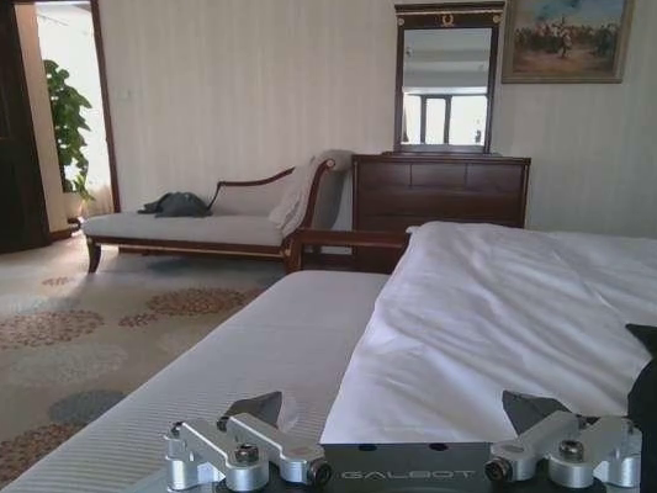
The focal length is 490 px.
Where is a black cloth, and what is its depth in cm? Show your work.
Pixel: (174, 203)
Edges: (144, 205), (205, 204)
Apparent size = √((205 − 144)² + (205 − 204)²) = 61 px
Real size ≈ 46.4 cm
Distance = focal length × real size ÷ apparent size = 490 × 46.4 ÷ 61 = 372.7 cm
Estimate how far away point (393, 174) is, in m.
3.172
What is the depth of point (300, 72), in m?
3.534
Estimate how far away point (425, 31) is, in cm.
329.0
